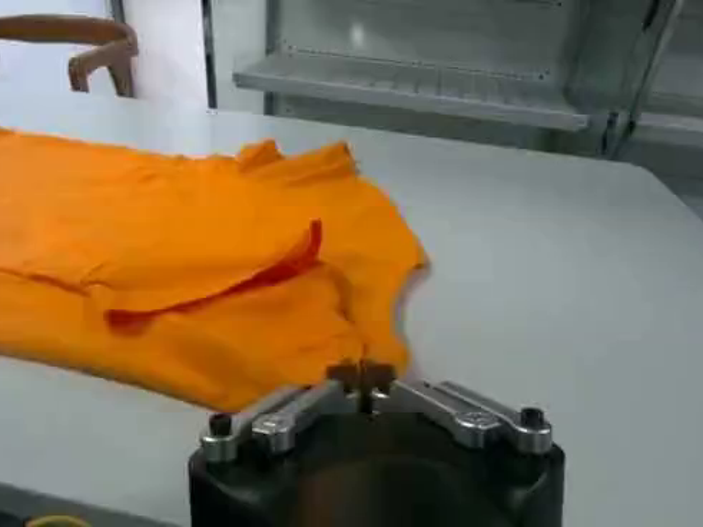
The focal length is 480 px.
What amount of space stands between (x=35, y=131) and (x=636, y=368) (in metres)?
0.669

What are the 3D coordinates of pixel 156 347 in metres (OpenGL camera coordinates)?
(-0.111, -0.048, -0.269)

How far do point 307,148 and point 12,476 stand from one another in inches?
18.46

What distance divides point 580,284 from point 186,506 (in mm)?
323

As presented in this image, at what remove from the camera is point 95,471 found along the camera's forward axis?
208 mm

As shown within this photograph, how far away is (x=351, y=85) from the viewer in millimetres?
1230

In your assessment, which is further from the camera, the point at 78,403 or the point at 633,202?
the point at 633,202

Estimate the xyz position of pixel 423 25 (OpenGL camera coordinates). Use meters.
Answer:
(0.215, 0.716, -1.435)

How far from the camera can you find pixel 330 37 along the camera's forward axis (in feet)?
4.927

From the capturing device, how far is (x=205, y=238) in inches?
14.97

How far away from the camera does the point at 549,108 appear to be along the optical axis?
1.192m

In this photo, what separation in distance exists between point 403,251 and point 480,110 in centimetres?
92.7

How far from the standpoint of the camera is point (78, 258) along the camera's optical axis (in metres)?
0.338

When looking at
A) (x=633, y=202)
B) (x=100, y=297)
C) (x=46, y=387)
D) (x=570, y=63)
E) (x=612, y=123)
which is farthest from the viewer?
(x=570, y=63)

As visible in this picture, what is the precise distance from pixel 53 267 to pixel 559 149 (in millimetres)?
1393

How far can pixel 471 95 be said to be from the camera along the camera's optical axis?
1.233 metres

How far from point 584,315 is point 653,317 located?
55 millimetres

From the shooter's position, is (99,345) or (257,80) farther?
(257,80)

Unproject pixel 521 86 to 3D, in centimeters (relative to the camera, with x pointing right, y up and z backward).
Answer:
(49.1, 50.8, -137.1)

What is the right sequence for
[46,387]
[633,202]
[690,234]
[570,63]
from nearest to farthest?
[46,387]
[690,234]
[633,202]
[570,63]

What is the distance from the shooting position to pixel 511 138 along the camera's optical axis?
1.506 meters

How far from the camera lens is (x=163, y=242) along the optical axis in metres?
0.368

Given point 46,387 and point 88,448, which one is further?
point 46,387
